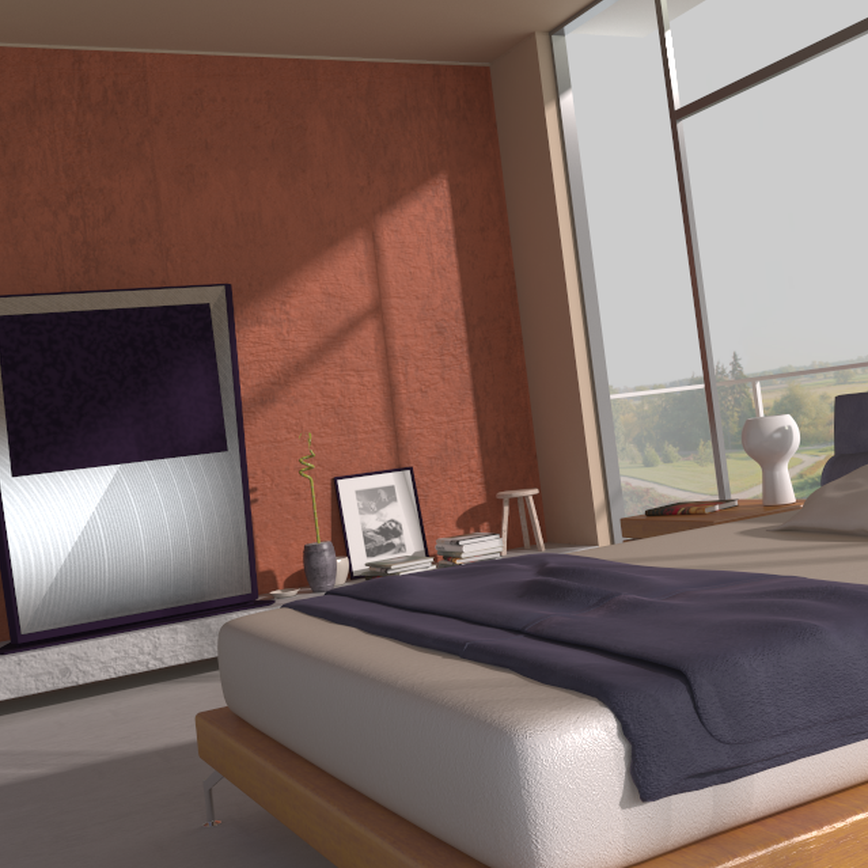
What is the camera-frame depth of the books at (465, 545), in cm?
644.7
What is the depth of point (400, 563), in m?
6.264
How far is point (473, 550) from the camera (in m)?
6.432
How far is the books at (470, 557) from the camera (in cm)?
642.6
